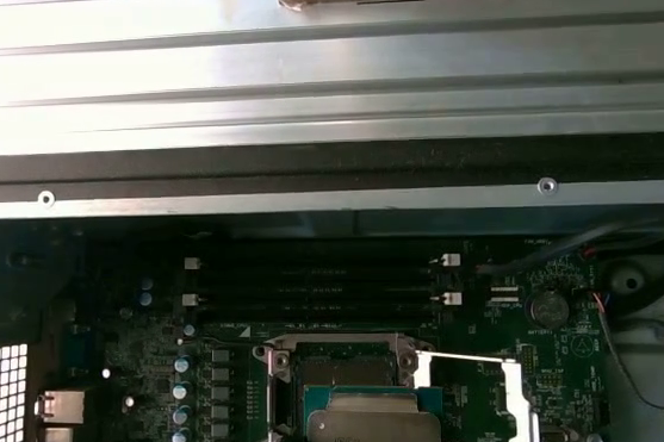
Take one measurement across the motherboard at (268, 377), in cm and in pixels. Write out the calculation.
True size: about 30.0 cm
Edge pixels: (68, 377), (603, 377)
Size in the image = 603 - 68 = 535 px
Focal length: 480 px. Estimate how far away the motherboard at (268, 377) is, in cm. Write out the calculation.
Distance = focal length * true size / size in the image = 480 * 30.0 / 535 = 26.9 cm
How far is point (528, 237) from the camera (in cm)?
26.7
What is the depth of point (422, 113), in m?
0.300
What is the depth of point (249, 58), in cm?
31.5
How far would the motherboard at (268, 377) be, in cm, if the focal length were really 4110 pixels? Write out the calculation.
Distance = focal length * true size / size in the image = 4110 * 30.0 / 535 = 230.5 cm
